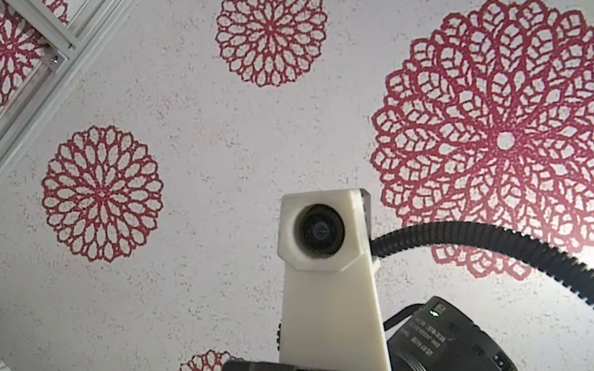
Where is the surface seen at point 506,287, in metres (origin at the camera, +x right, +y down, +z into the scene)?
(0.307, 0.149, 0.686)

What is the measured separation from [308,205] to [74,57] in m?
0.633

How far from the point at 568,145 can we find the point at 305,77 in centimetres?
39.4

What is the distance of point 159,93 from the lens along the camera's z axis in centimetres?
68.4

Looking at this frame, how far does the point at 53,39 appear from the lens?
0.608 meters

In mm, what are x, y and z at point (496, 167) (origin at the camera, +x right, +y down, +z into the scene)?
(287, -18, 704)

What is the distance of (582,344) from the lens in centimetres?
68.4

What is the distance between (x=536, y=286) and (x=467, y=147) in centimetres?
22.0

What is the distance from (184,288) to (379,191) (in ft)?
1.111

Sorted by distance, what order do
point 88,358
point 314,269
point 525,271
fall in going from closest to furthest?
1. point 314,269
2. point 88,358
3. point 525,271

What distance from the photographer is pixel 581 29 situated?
0.728 m

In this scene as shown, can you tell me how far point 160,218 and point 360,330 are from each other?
539mm

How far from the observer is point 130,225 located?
2.157 ft

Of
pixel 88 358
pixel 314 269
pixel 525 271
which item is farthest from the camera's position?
pixel 525 271

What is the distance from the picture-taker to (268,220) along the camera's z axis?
67.4cm

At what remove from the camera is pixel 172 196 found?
2.191ft

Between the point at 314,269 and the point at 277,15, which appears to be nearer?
the point at 314,269

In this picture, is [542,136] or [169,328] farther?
[542,136]

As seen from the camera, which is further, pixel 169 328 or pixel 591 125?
pixel 591 125

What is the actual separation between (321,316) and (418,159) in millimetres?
544

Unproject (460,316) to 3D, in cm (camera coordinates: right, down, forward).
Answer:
(8.6, 6.8, 24.2)

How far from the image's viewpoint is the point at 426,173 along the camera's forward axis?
0.697 meters

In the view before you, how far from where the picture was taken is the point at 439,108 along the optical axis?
2.322 ft
